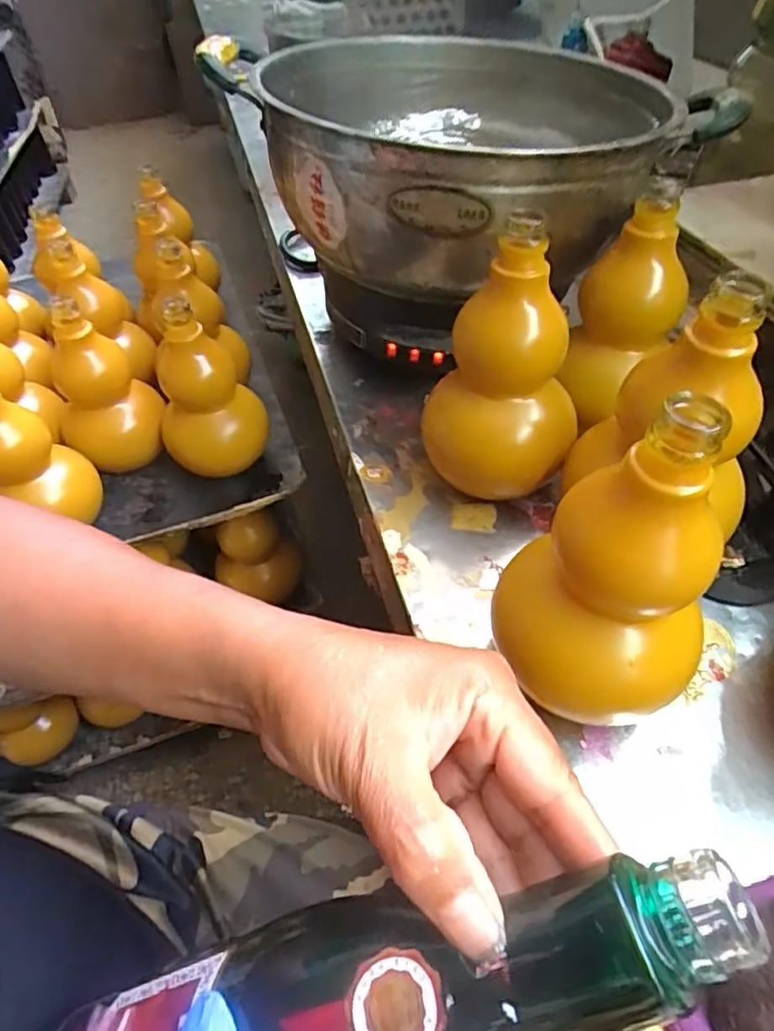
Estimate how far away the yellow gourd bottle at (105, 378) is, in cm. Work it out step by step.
Edges: (71, 300), (100, 471)
Real span ≈ 16.3 cm
Span in pixels = √((100 − 71)² + (471 − 300)²) = 173 px
Focal length ≈ 620 px
Depth = focal length × real span / span in pixels = 620 × 16.3 / 173 = 58.4 cm
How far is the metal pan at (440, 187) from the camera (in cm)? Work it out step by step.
Edges: (225, 92), (742, 92)
Real span ≈ 42.4 cm
Span in pixels = 742 − 225 = 517 px
Depth = focal length × real span / span in pixels = 620 × 42.4 / 517 = 50.8 cm
